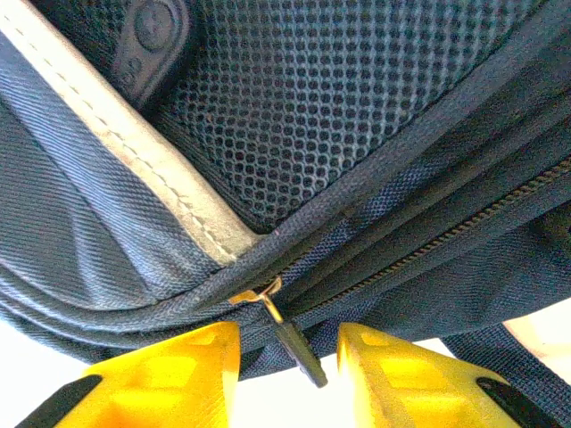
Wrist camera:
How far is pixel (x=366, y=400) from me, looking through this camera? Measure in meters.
~0.063m.
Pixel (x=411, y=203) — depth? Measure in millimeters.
~79mm.
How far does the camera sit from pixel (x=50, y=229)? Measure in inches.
~3.2in.
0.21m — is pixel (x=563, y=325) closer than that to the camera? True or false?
True.
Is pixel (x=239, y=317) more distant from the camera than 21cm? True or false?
False.
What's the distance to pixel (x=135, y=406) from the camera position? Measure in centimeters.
~6.0cm.
